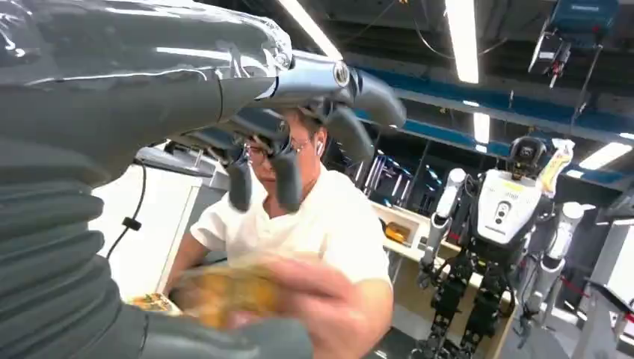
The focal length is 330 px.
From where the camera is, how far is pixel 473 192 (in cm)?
171.4

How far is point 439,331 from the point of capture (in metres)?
2.04

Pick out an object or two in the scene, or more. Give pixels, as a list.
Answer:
- blurred yellowish card (225, 295)

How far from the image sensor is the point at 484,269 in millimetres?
1781

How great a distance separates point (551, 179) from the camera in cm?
158.4

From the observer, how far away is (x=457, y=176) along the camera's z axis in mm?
1751

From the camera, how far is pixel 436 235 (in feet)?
5.91

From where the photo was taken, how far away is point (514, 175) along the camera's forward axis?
5.407 feet
